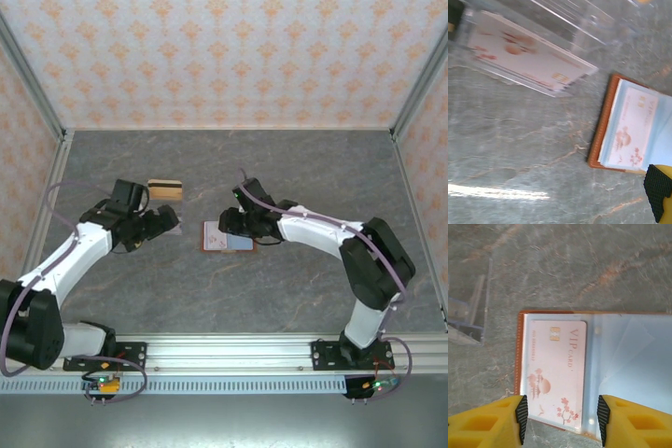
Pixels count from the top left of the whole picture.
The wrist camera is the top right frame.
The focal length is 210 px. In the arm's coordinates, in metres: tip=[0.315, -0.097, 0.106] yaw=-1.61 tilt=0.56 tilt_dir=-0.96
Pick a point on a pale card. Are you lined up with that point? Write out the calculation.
Pale card: pixel (527, 54)
Going straight down, the gripper lands at: (493, 125)
Error right in the image ≈ 0.019 m
Error up in the image ≈ 0.058 m
Image right, in the arm's axes = (cos(yaw), sin(yaw)) = (cos(-1.61), sin(-1.61)) = (-0.039, -0.999)
Image up, in the arm's axes = (-sin(yaw), cos(yaw)) = (0.999, -0.039)
Move = error right * image right + error up * image up = 0.019 * (-0.039, -0.999) + 0.058 * (0.999, -0.039) = (0.057, -0.021) m
Target = tip + move = (0.315, -0.097) + (0.057, -0.021) = (0.372, -0.118) m
Distance to move = sqrt(0.057^2 + (-0.021)^2) = 0.061 m
Lined up (within 0.02 m)? 0.061 >= 0.02, so no
